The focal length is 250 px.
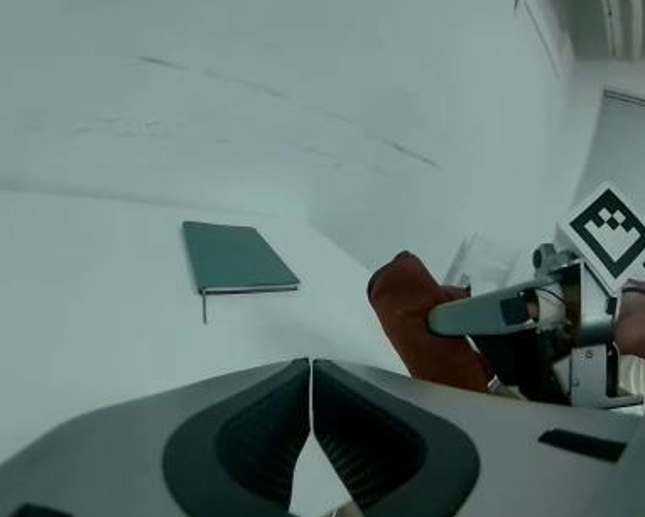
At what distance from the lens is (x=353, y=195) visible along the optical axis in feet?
2.682

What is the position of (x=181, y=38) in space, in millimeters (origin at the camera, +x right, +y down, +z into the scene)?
(-297, -466, 387)

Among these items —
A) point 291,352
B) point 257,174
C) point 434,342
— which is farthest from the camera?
point 257,174

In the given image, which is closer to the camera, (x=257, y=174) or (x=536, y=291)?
(x=536, y=291)

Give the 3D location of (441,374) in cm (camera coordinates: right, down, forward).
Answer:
(9.4, 9.2, 18.3)

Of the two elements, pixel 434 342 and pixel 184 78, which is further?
pixel 184 78

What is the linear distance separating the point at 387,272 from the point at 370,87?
685 mm

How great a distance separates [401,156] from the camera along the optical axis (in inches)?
33.29

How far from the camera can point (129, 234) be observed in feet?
1.223

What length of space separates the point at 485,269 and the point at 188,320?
5.379 ft

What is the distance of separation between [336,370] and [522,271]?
2111mm

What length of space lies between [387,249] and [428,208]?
26.4 centimetres

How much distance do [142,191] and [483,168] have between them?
1.465 meters

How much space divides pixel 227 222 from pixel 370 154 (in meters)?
0.502

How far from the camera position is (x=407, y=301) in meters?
0.219

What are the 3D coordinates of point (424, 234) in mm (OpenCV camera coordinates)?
(471, -110, 1129)

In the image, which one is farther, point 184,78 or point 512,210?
point 512,210

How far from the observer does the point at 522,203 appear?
1.683 meters

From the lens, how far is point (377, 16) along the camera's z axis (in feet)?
1.829

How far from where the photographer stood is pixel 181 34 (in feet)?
1.258

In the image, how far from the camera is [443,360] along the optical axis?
0.613 ft

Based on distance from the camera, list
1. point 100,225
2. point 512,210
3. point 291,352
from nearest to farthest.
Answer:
1. point 291,352
2. point 100,225
3. point 512,210

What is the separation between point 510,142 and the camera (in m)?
1.226
